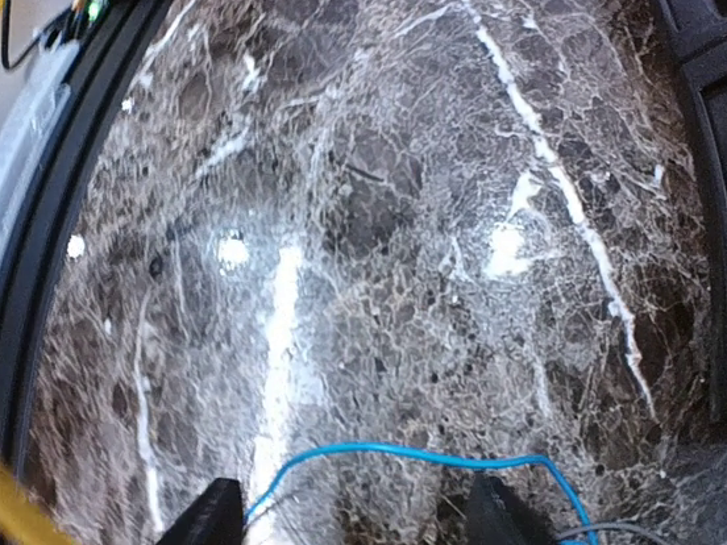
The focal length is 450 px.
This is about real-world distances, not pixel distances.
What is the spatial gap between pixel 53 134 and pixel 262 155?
15.9 cm

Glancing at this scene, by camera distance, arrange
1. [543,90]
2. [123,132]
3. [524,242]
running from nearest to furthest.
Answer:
[524,242], [543,90], [123,132]

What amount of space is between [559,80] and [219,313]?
164 millimetres

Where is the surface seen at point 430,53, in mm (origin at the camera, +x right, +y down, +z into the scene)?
(30, -97, 183)

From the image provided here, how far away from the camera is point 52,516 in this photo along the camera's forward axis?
13.8 cm

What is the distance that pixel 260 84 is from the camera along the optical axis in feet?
0.643

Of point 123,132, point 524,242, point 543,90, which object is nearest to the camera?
point 524,242

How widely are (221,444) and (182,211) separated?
0.096 m

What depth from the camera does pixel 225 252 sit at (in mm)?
165

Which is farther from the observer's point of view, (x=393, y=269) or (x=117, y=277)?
(x=117, y=277)

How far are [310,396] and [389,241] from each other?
0.190 feet

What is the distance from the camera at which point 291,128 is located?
0.181 metres

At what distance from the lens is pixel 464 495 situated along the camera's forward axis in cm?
11.9

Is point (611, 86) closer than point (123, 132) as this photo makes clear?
Yes

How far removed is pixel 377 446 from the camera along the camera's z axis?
0.424 ft

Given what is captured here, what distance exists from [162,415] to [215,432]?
0.023 m

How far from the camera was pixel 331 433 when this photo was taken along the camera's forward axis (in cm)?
13.3

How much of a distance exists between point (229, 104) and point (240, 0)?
94 millimetres

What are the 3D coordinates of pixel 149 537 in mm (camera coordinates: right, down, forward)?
(-76, 95, 129)

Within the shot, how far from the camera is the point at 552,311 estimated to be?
133 millimetres

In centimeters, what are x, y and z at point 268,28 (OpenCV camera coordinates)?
(-5.0, -13.0, 21.3)

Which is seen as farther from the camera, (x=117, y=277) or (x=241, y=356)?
(x=117, y=277)

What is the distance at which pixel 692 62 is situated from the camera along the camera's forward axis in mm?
116
